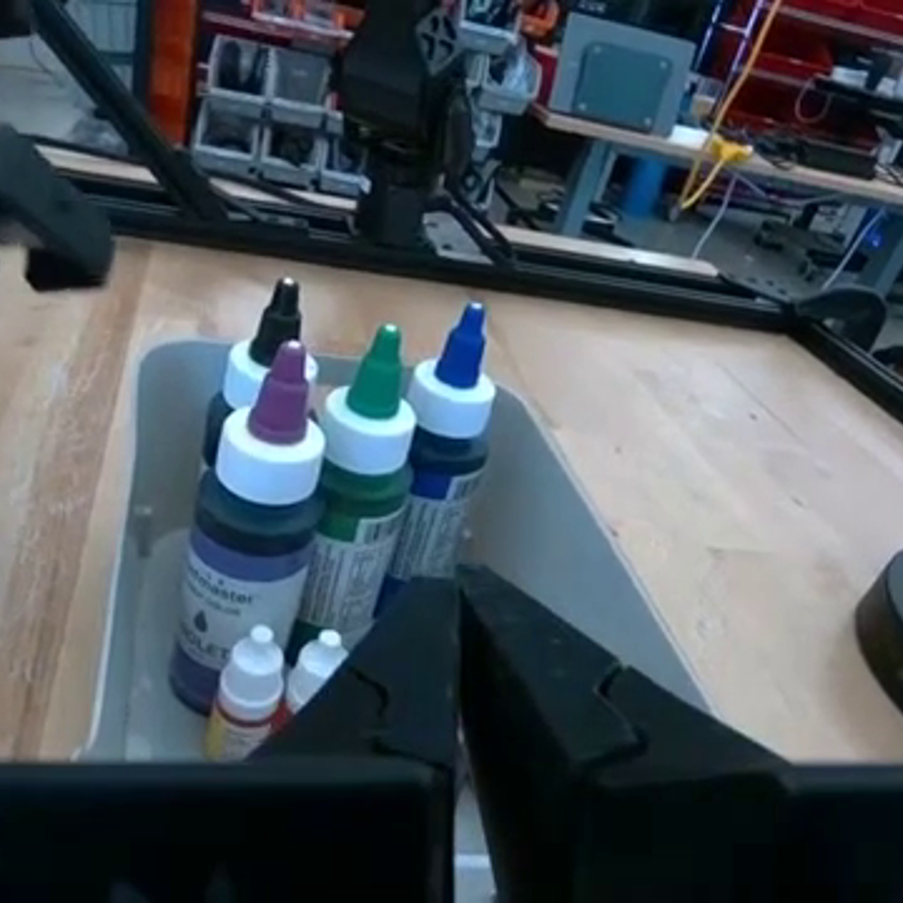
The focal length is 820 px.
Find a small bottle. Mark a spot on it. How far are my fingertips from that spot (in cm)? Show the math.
Where the fingertips would meet: at (453, 594), depth ≈ 10.9 cm
Small bottle: at (239, 728), depth ≈ 22.3 cm
Ahead = object depth − fingertip depth = 22.3 − 10.9 = 11.4 cm
Right of the fingertips ≈ -4.7 cm
Down from the fingertips ≈ 5.6 cm
Distance = √(ahead² + right² + down²) = √(11.4² + (-4.7)² + 5.6²) = 13.5 cm
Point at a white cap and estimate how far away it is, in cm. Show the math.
Position in the image: (252, 675)
Opposite edges: (250, 628), (250, 721)
Apparent size = 721 − 628 = 93 px
Real size ≈ 2.6 cm
Distance from the camera = focal length × real size / apparent size = 820 × 2.6 / 93 = 22.9 cm
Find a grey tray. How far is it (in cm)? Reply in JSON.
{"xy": [535, 538], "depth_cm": 27.4}
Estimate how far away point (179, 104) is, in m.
2.142
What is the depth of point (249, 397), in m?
0.241
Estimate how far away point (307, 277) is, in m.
0.573
